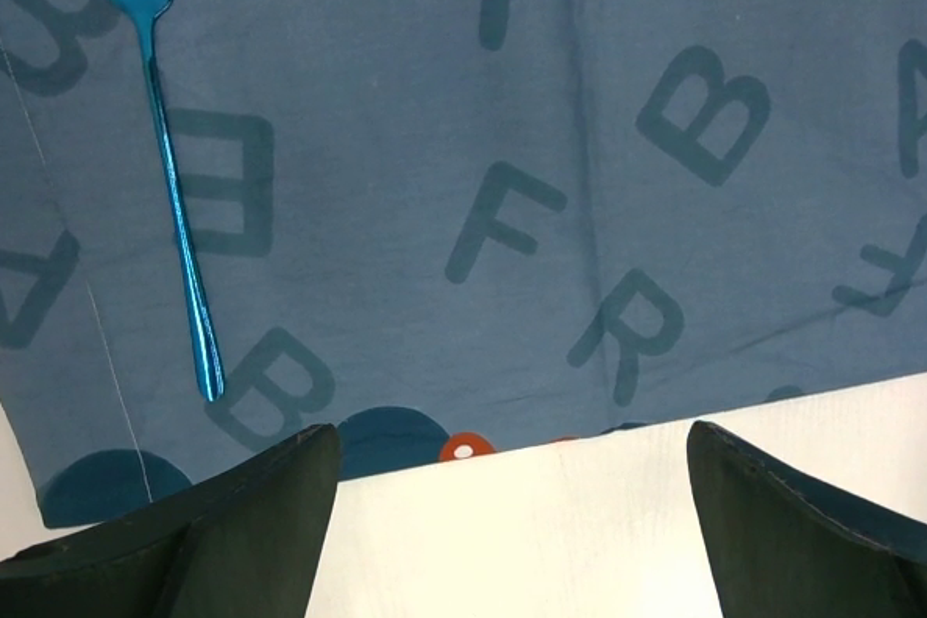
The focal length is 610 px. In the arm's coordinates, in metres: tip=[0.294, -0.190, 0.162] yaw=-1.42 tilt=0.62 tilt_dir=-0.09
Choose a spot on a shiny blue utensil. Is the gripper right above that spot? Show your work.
Shiny blue utensil: pixel (144, 10)
Spot straight below the gripper: (462, 318)
Gap right in the image ≈ -0.120 m
Gap up in the image ≈ 0.125 m
Image right, in the arm's axes = (cos(yaw), sin(yaw)) = (cos(-1.42), sin(-1.42)) = (0.150, -0.989)
Image up, in the arm's axes = (-sin(yaw), cos(yaw)) = (0.989, 0.150)
Move = gap right × image right + gap up × image up = -0.120 × (0.150, -0.989) + 0.125 × (0.989, 0.150) = (0.106, 0.137) m
Target = tip + move = (0.294, -0.190) + (0.106, 0.137) = (0.400, -0.053) m
Distance to move = √(0.106² + 0.137²) = 0.173 m
Lined up (within 0.02 m)? 0.173 ≥ 0.02, so no
